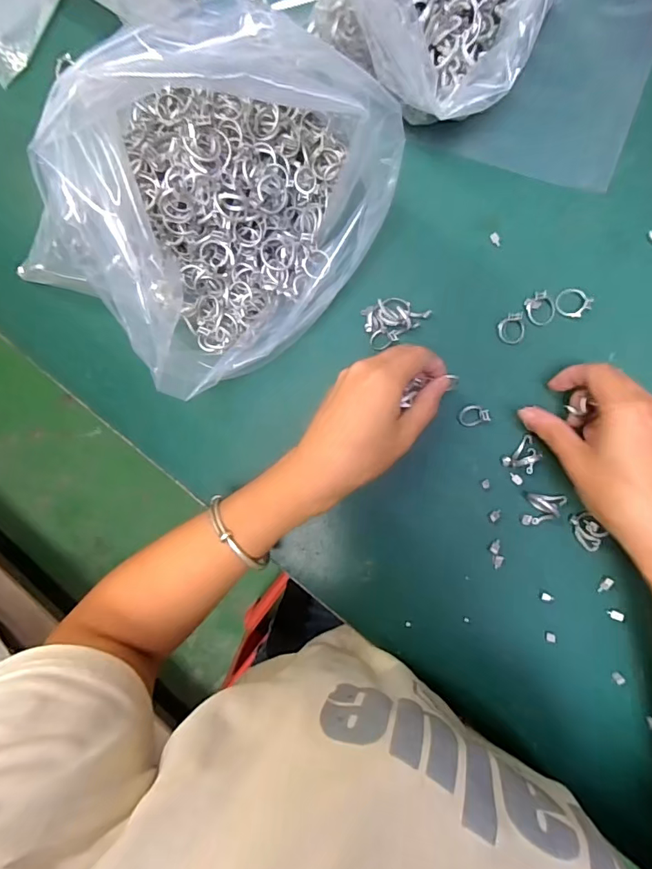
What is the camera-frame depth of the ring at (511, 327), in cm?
35.3
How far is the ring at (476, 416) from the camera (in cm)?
35.3
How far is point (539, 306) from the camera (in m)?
0.349
